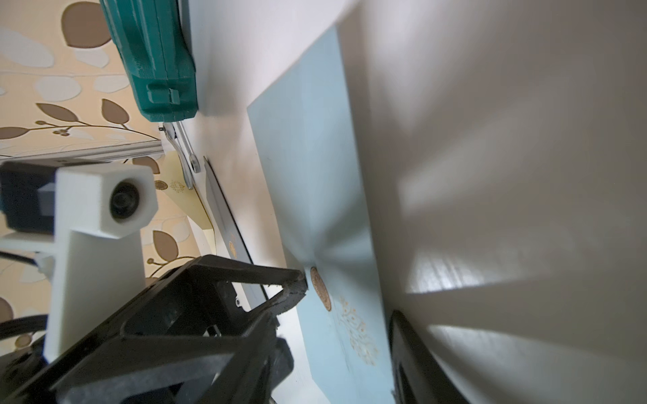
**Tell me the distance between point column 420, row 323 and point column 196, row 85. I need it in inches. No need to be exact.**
11 in

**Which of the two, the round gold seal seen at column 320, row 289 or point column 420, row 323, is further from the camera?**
the round gold seal seen at column 320, row 289

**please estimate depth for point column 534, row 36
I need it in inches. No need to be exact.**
2 in

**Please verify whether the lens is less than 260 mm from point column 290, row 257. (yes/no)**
yes

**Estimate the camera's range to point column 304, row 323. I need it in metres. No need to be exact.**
0.18 m

